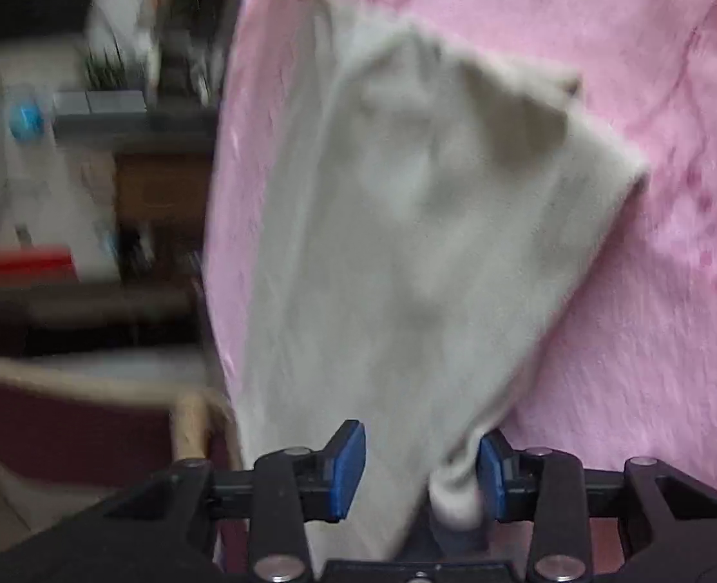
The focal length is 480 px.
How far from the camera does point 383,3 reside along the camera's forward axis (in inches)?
8.67

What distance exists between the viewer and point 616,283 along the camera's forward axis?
0.372ft

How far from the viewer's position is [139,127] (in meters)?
2.127

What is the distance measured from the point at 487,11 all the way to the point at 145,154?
7.911 feet

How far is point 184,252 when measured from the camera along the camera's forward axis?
8.511ft

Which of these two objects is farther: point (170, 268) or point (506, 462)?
point (170, 268)

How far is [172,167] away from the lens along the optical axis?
2209 millimetres

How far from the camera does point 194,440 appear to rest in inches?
23.50

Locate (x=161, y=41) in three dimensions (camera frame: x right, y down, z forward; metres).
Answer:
(-0.948, -1.156, 1.892)

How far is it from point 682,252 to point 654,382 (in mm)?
34

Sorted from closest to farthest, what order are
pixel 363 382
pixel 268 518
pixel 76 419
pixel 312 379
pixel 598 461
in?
pixel 268 518
pixel 598 461
pixel 363 382
pixel 312 379
pixel 76 419

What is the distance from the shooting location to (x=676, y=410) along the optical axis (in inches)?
3.80

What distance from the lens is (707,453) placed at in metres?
0.088

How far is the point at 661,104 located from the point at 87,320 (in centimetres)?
435.9

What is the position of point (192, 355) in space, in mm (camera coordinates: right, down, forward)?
(-1359, 500, 3746)

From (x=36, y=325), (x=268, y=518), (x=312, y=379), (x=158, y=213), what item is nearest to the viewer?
(x=268, y=518)

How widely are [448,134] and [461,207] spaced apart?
0.086 feet

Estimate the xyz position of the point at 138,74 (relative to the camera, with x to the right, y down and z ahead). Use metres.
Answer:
(-1.112, -1.064, 2.025)

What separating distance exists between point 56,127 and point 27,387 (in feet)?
6.227

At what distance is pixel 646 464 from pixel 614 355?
0.042m

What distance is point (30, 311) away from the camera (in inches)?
132.86

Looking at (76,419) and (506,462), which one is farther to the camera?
(76,419)

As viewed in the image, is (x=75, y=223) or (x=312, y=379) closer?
(x=312, y=379)
